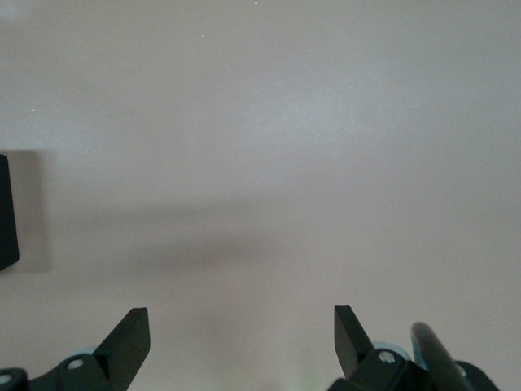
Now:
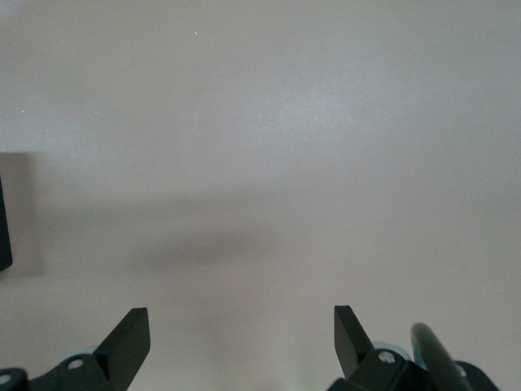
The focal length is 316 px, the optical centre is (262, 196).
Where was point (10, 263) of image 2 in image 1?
[16, 260]
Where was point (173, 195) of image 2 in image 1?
[179, 194]
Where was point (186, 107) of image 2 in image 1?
[192, 108]
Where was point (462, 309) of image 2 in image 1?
[462, 309]
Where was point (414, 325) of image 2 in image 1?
[414, 324]
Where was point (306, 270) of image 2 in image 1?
[308, 268]
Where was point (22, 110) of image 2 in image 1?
[32, 109]
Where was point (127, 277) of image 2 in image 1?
[131, 274]
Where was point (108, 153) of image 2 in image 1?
[115, 152]
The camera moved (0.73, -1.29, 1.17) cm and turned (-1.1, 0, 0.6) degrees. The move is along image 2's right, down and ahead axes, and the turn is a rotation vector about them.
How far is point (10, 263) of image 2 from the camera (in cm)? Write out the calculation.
Same point in image 1: (16, 260)
Lens distortion: small
With the camera's turn undone = (16, 260) rotated by (1.1, 0, -0.6) degrees = (18, 256)
Shift in x = 18 - 10 = 8 px, too small to triangulate
Estimated depth: about 63.5 cm
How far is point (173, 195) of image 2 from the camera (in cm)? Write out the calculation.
Same point in image 1: (179, 194)
Lens distortion: small
With the camera's turn undone = (179, 194) rotated by (1.1, 0, -0.6) degrees = (179, 189)
Shift in x = 179 - 173 = 6 px, too small to triangulate
Estimated depth: about 61.5 cm
